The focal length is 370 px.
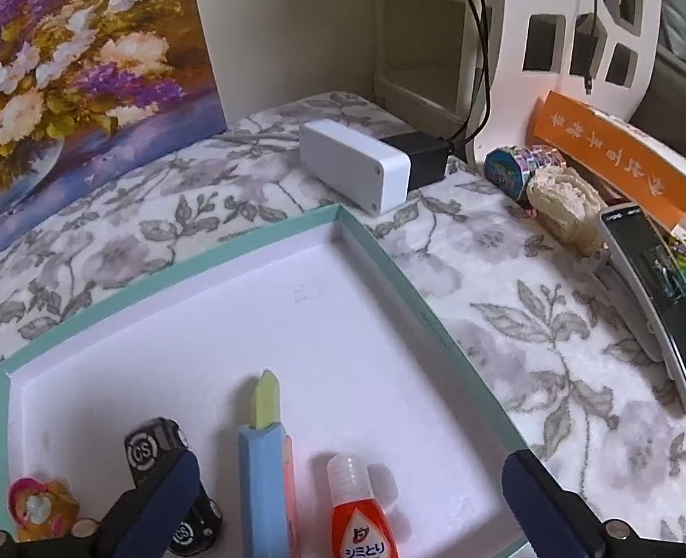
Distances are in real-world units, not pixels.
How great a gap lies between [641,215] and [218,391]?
32.8cm

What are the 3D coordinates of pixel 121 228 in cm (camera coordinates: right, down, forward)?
(-20.7, -5.6, 30.0)

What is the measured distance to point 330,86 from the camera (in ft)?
1.666

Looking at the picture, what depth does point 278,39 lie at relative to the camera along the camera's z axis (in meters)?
0.423

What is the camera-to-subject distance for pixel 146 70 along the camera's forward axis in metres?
0.323

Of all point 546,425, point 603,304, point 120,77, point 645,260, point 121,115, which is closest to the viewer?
point 546,425

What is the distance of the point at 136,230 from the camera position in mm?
296

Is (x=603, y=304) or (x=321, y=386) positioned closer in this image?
(x=321, y=386)

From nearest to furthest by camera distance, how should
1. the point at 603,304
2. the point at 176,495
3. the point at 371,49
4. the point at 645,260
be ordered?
1. the point at 176,495
2. the point at 645,260
3. the point at 603,304
4. the point at 371,49

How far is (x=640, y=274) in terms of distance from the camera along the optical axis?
0.188 meters

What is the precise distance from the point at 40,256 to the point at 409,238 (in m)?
0.372

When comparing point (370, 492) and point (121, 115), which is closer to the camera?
point (370, 492)

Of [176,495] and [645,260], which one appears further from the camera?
[645,260]

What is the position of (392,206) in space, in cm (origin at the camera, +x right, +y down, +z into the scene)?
(3.7, -5.7, 27.9)

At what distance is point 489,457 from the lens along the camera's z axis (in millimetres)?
156

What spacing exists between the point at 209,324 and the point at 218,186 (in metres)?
0.162

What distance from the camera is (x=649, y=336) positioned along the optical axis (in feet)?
0.649

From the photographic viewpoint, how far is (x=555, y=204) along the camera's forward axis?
0.818 feet

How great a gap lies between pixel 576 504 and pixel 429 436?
0.108m

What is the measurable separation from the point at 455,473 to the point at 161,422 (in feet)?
0.485

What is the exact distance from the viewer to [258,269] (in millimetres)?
246

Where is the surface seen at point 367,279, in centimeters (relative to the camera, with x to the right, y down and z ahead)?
(1.6, 0.0, 23.4)

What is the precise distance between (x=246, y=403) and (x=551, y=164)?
1.060ft
